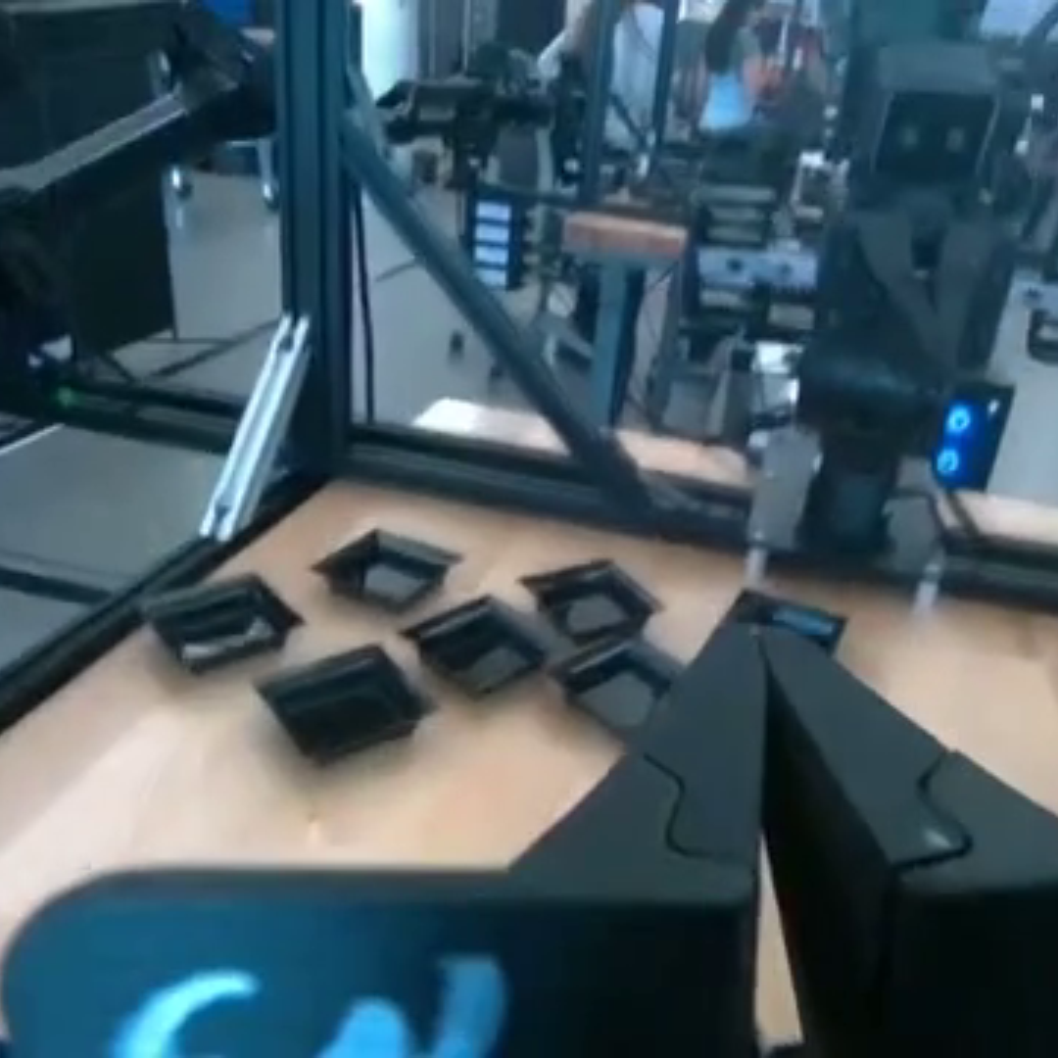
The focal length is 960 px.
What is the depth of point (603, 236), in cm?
170.5
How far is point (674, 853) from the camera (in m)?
0.06
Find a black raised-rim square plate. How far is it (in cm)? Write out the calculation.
Pixel: (383, 568)
Edge pixels: (332, 552), (438, 585)
Apparent span = √((438 - 332)² + (585 - 552)²) = 111 px
Real span ≈ 6.2 cm
Depth = focal length × real span / apparent span = 960 × 6.2 / 111 = 53.6 cm
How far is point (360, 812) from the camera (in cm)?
37.6
